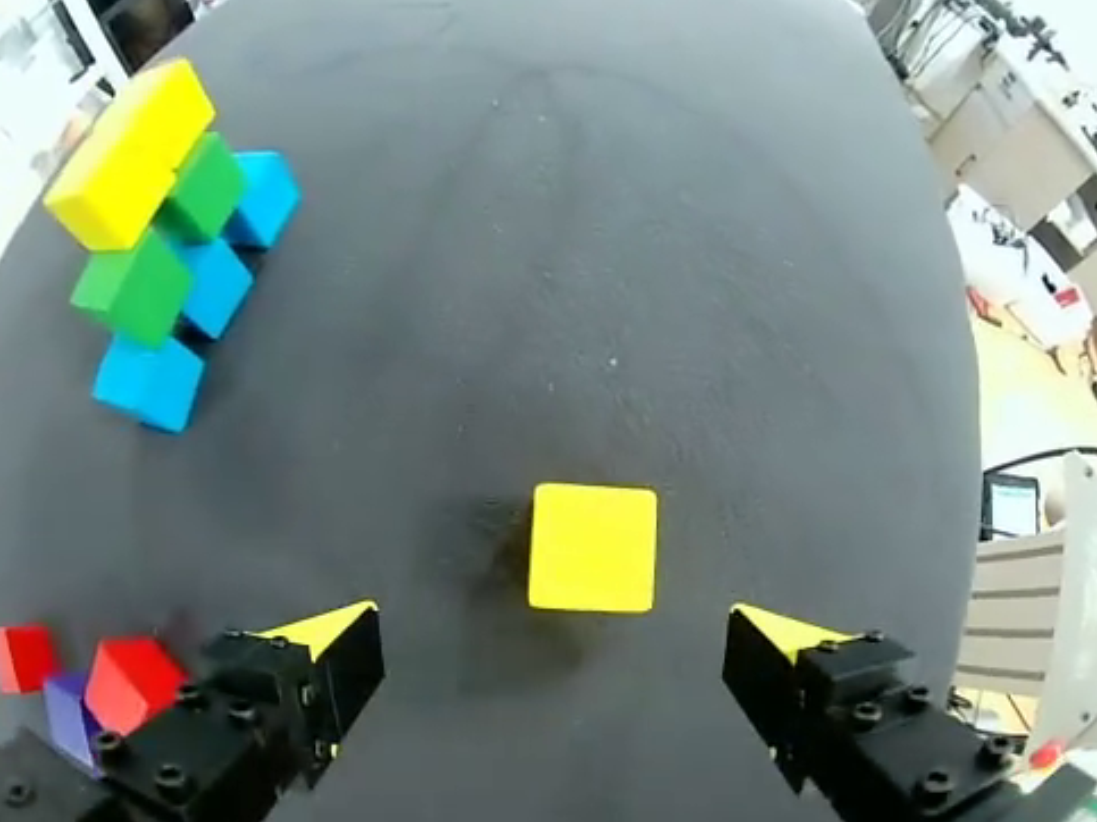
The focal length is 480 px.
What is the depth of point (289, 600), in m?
0.13
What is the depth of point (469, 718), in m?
0.12
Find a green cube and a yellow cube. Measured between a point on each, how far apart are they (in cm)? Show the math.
Green cube: at (153, 296), depth ~ 10.7 cm
Yellow cube: at (591, 541), depth ~ 11.1 cm
Offset across the image ~ 15.2 cm
Depth offset = 11.1 - 10.7 = 0.4 cm
Total distance = sqrt(offset across the image**2 + depth offset**2) = sqrt(15.2**2 + 0.4**2) = 15.2 cm
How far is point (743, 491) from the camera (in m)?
0.15
